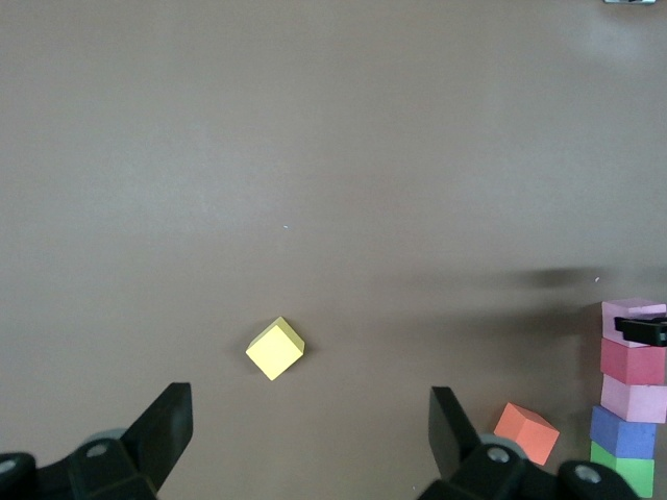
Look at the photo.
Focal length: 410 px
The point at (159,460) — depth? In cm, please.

12.6 centimetres

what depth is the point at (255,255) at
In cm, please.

65.0 centimetres

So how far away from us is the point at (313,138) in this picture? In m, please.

0.639 metres

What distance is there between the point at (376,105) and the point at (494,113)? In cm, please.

19.0 centimetres

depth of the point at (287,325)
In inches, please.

25.6 inches

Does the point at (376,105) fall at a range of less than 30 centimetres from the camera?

No

